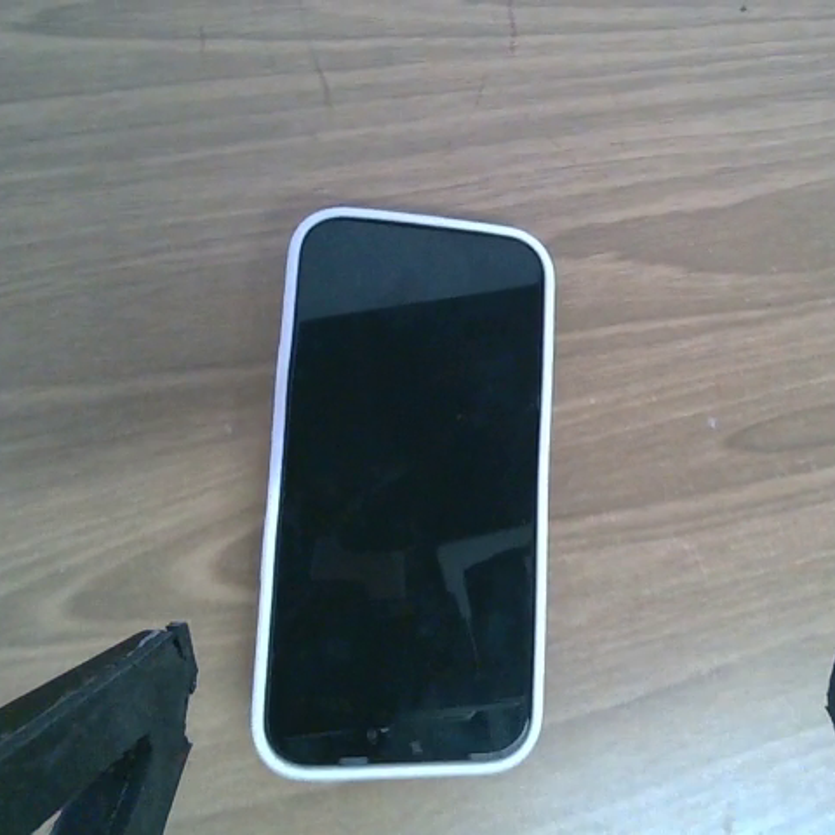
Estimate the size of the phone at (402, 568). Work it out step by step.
True span ≈ 15.0 cm
Endpoints: (394, 776), (417, 216)
Apparent span = √((417 − 394)² + (776 − 216)²) = 560 px
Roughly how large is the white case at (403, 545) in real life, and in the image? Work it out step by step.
True span ≈ 15.2 cm
Endpoints: (393, 779), (419, 214)
Apparent span = √((419 − 393)² + (779 − 214)²) = 566 px
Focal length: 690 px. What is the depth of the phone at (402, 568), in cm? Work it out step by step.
Depth = focal length × true span / apparent span = 690 × 15.0 / 560 = 18.5 cm
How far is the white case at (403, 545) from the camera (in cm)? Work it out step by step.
Depth = focal length × true span / apparent span = 690 × 15.2 / 566 = 18.5 cm
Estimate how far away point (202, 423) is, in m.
0.187
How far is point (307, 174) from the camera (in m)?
0.202
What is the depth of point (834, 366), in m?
0.228
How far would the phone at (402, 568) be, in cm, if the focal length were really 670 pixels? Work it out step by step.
Depth = focal length × true span / apparent span = 670 × 15.0 / 560 = 17.9 cm
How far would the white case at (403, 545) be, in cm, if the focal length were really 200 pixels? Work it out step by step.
Depth = focal length × true span / apparent span = 200 × 15.2 / 566 = 5.4 cm
